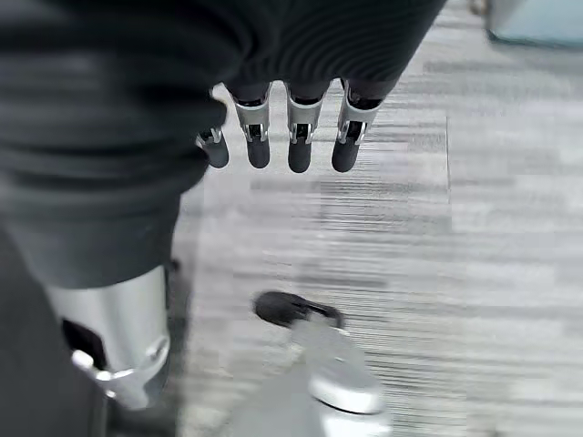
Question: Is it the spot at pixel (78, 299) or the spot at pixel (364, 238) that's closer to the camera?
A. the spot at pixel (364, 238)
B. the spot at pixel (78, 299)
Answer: B

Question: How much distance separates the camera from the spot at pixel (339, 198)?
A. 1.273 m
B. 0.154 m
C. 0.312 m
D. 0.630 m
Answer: D

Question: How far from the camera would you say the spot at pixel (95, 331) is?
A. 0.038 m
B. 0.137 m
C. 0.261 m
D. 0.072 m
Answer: D

